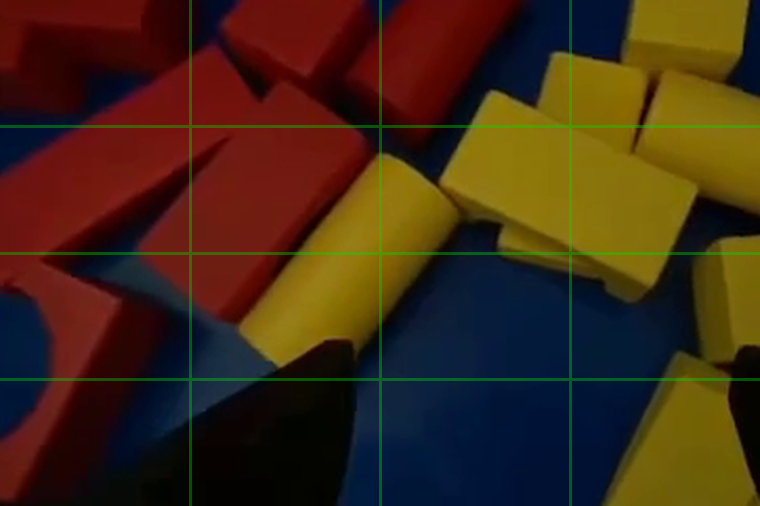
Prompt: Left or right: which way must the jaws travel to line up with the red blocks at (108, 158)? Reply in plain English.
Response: From what I can see, left.

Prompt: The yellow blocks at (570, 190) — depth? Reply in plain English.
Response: Somewhere near 18 centimetres.

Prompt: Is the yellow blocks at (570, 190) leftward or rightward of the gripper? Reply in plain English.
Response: Right, as far as I can tell.

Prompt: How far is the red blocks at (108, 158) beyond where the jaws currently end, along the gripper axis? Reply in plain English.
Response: That'd be 9 centimetres.

